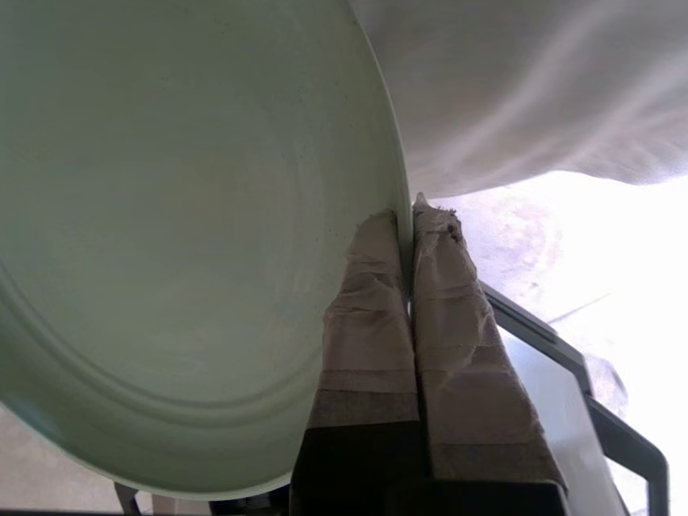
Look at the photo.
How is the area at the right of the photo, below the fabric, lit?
Very brightly, almost washed out

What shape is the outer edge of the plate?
The plate has a rounded, curved edge.

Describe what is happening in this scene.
A gripper with two fingers wrapped in beige tape is pinching the rim of a pale green plate. Light-coloured fabric hangs at the upper right, above a very bright area. A dark-framed object is partly visible at the lower right, behind the fingers.

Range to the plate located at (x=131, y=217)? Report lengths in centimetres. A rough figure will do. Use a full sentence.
The image puts the plate located at (x=131, y=217) at a depth of 20 cm.

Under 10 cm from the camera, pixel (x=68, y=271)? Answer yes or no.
no

